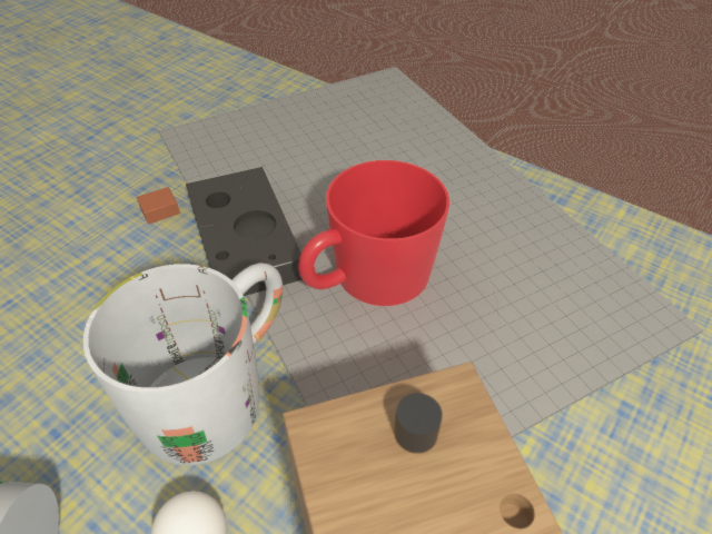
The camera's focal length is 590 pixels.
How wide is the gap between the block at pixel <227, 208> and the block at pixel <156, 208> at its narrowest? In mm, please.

10 mm.

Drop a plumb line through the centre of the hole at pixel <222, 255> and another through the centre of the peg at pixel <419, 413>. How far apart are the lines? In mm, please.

197 mm.

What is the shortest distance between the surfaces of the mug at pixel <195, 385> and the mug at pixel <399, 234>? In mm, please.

17 mm.

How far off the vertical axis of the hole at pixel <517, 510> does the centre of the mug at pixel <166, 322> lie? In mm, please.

178 mm.

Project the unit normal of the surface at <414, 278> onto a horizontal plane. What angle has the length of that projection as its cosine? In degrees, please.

6 degrees.

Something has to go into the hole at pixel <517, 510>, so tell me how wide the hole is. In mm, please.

14 mm.

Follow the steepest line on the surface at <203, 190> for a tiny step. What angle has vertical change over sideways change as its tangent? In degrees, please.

1 degree.

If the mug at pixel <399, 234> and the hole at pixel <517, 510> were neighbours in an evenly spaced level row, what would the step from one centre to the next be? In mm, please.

203 mm.

